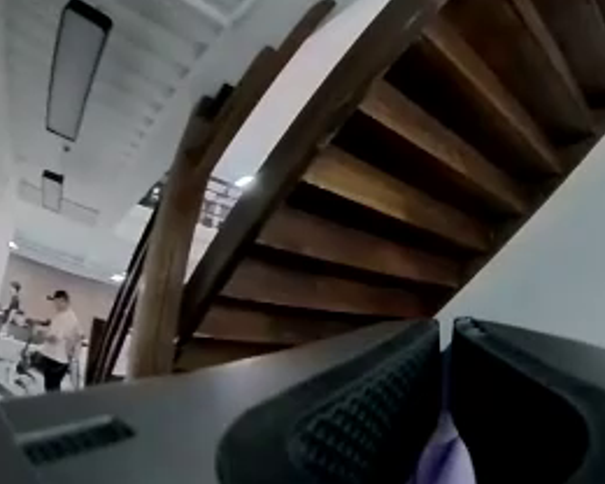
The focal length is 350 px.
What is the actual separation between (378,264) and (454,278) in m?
0.56

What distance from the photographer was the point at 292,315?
1750 millimetres

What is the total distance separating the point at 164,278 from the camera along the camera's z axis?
149.4 cm

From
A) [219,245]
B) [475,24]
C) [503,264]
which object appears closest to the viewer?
[475,24]

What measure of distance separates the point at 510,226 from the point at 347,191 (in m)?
1.00

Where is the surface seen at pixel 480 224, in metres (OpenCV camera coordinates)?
(0.869, -0.060, 1.614)

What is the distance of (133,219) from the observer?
16.781ft

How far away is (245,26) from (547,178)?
1.55 m

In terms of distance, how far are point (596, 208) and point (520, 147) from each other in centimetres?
53.6

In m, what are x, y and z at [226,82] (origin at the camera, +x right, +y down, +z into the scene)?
(-0.377, -0.692, 1.568)

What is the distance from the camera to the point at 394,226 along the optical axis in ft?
4.80

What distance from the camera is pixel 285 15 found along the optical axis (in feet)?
3.67

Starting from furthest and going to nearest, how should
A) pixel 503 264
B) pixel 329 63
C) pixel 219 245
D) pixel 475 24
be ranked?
pixel 503 264
pixel 219 245
pixel 329 63
pixel 475 24

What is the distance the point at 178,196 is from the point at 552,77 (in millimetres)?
1599

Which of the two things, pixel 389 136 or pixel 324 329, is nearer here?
pixel 389 136

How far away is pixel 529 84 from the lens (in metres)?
1.03

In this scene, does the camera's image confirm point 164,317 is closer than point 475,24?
No

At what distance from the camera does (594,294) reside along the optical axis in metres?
1.24

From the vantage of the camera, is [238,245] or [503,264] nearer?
[238,245]

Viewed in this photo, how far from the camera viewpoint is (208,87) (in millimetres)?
1625

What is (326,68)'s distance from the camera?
1121 mm

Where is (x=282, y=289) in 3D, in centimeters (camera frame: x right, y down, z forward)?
(-7.9, 18.7, 148.2)

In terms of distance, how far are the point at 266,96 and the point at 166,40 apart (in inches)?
32.03
